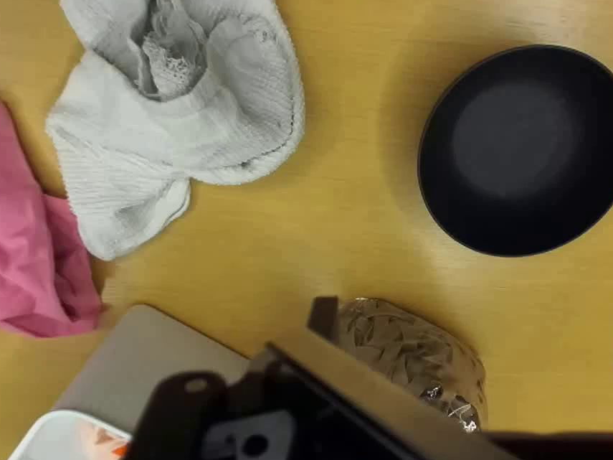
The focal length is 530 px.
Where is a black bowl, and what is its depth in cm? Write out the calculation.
Location: (530, 130)
Edges: (526, 47), (526, 255)
Apparent size = 255 - 47 = 208 px
Real size ≈ 16.7 cm
Depth = focal length · real size / apparent size = 530 · 16.7 / 208 = 42.6 cm
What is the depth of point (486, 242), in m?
0.451
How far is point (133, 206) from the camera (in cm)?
46.2
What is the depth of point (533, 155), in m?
0.466
